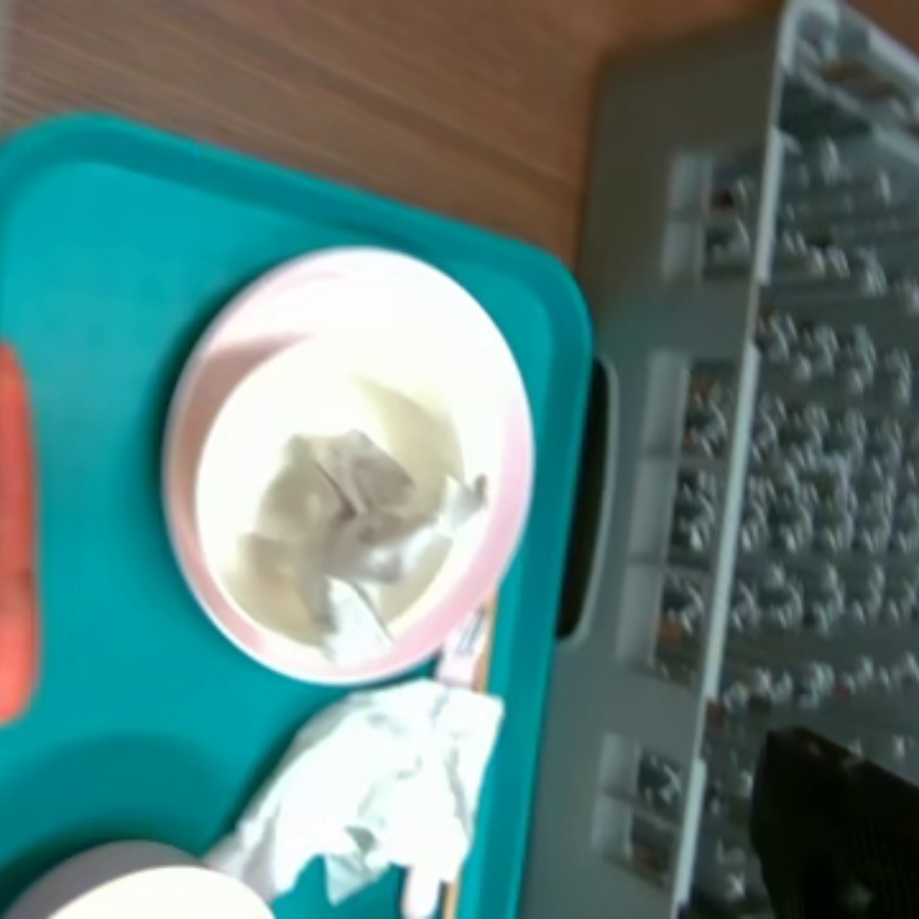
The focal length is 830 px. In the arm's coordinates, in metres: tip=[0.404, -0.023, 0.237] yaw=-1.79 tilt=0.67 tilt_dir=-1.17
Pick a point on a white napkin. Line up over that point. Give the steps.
White napkin: pixel (366, 802)
Going straight down, the gripper lands at: (1, 512)
Offset right in the image ≈ 0.146 m
Offset up in the image ≈ -0.140 m
Image right, in the arm's axes = (cos(yaw), sin(yaw)) = (cos(-1.79), sin(-1.79)) = (-0.217, -0.976)
Image up, in the arm's axes = (-sin(yaw), cos(yaw)) = (0.976, -0.217)
Move = offset right × image right + offset up × image up = 0.146 × (-0.217, -0.976) + (-0.140) × (0.976, -0.217) = (-0.168, -0.112) m
Target = tip + move = (0.404, -0.023) + (-0.168, -0.112) = (0.236, -0.135) m
Distance to move = √((-0.168)² + (-0.112)²) = 0.202 m
Lined up before the move (within 0.02 m)? 0.202 ≥ 0.02, so no
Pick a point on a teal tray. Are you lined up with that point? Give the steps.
Teal tray: pixel (139, 220)
Going straight down, the gripper lands at: (1, 512)
Offset right in the image ≈ 0.055 m
Offset up in the image ≈ 0.106 m
Image right, in the arm's axes = (cos(yaw), sin(yaw)) = (cos(-1.79), sin(-1.79)) = (-0.217, -0.976)
Image up, in the arm's axes = (-sin(yaw), cos(yaw)) = (0.976, -0.217)
Move = offset right × image right + offset up × image up = 0.055 × (-0.217, -0.976) + 0.106 × (0.976, -0.217) = (0.092, -0.077) m
Target = tip + move = (0.404, -0.023) + (0.092, -0.077) = (0.496, -0.100) m
Distance to move = √(0.092² + (-0.077)²) = 0.120 m
Lined up (within 0.02 m)? 0.120 ≥ 0.02, so no
